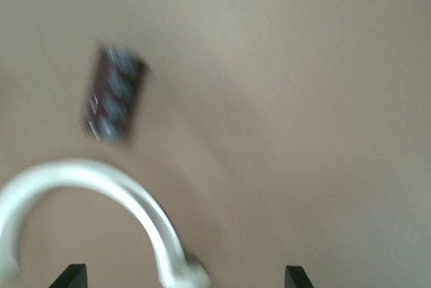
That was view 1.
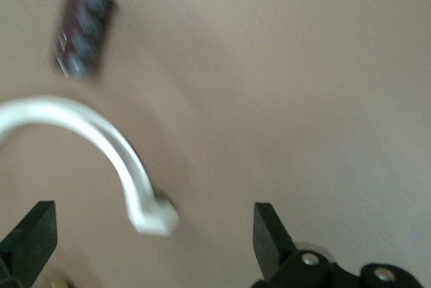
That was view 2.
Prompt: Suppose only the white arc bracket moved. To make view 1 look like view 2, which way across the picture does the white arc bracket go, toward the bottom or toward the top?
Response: Toward the top.

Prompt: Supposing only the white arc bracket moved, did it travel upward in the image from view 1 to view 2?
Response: Yes.

